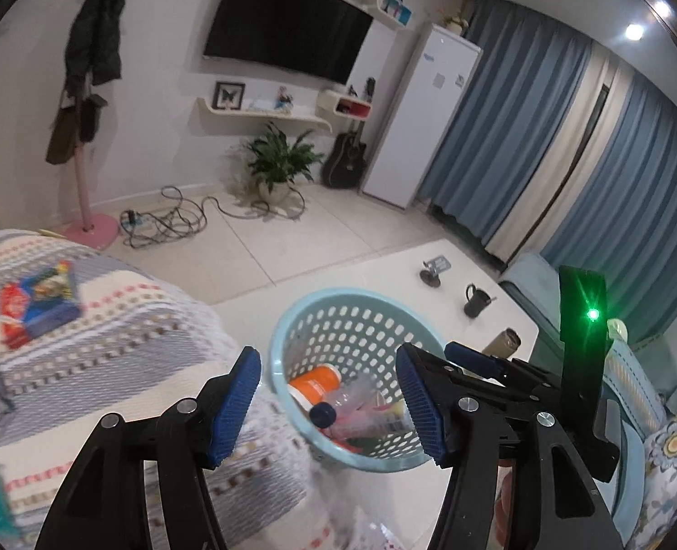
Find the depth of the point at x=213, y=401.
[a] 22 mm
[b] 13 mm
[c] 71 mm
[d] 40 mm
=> c
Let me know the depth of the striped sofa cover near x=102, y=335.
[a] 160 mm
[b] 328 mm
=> a
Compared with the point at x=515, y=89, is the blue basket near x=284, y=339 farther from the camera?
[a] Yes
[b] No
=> b
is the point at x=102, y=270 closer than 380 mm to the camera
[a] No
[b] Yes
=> b
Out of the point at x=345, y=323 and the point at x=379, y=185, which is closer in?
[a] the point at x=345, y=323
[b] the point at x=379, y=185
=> a
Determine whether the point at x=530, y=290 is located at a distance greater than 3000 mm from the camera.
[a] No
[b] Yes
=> a
